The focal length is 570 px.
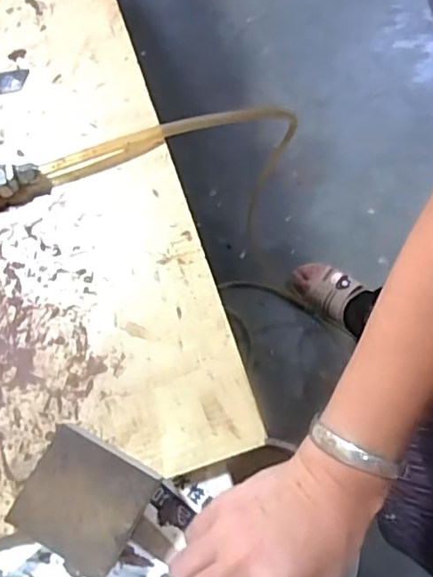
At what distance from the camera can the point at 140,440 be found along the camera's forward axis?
0.37 metres

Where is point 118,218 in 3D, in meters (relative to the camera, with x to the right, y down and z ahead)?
(-0.071, -0.050, 0.408)

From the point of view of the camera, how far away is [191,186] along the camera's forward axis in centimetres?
135.2

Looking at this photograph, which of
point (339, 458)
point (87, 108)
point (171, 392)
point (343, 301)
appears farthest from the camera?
point (343, 301)

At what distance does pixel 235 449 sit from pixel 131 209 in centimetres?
18.2

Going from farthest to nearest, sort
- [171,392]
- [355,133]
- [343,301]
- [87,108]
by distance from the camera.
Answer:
[355,133]
[343,301]
[87,108]
[171,392]

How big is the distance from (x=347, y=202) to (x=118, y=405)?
111.5cm

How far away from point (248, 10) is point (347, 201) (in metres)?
0.60

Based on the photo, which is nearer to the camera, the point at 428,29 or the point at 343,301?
the point at 343,301

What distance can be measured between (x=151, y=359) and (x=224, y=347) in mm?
50

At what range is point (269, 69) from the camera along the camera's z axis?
4.993 feet

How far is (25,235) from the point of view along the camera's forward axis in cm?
40.6

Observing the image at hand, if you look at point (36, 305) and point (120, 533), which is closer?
point (120, 533)

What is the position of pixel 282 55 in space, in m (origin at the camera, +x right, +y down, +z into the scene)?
(0.177, -0.620, 1.513)

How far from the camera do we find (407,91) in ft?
4.80

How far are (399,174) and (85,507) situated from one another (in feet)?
4.11

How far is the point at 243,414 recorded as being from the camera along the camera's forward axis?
0.37 metres

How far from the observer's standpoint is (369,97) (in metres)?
1.47

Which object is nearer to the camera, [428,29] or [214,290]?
[214,290]

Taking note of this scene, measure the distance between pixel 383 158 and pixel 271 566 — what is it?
4.179 feet

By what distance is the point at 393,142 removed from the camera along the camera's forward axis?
1420 millimetres

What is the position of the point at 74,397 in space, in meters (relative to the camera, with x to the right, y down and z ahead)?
(-0.094, 0.073, 0.377)

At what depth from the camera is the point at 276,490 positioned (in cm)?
32.7
